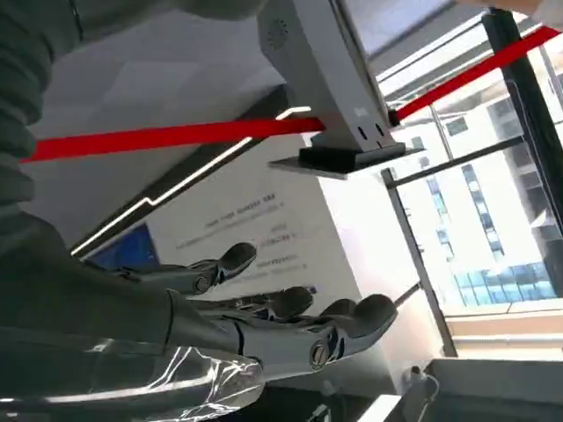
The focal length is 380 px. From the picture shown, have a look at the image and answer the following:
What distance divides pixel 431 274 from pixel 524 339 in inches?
42.13

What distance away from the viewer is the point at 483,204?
3.384 metres

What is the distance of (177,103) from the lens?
2776 mm

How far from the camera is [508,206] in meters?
3.262

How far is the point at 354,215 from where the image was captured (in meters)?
3.256

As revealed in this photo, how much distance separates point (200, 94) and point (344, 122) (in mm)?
1889

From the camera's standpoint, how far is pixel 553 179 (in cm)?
266.0

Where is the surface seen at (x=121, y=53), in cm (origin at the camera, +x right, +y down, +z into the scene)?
(-80.7, -80.1, 194.5)

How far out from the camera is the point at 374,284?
3.139m

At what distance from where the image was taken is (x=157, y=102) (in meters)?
2.646

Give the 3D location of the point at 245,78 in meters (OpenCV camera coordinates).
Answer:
(-0.254, -0.960, 2.767)

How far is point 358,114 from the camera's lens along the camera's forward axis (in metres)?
1.190

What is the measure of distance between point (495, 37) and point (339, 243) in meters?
2.023

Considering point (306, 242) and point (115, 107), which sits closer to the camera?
point (115, 107)

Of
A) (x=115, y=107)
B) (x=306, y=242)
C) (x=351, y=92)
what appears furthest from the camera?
(x=306, y=242)

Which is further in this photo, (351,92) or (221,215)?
(221,215)

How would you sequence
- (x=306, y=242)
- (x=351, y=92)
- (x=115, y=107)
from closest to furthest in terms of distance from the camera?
(x=351, y=92) < (x=115, y=107) < (x=306, y=242)

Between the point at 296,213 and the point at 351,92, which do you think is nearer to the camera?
the point at 351,92

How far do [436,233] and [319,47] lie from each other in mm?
2959

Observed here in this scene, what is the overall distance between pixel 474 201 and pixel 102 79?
312.2 centimetres

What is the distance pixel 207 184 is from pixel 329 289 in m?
1.729

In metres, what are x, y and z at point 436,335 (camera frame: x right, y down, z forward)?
(1.455, 1.164, 3.494)

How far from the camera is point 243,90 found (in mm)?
2993
